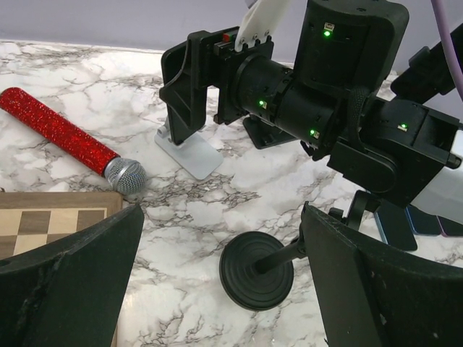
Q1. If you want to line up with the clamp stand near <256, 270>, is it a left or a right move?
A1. right

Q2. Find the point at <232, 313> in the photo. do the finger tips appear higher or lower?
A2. higher

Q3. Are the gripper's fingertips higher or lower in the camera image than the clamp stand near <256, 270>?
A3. higher

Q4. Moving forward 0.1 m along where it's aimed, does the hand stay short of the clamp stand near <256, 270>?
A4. no

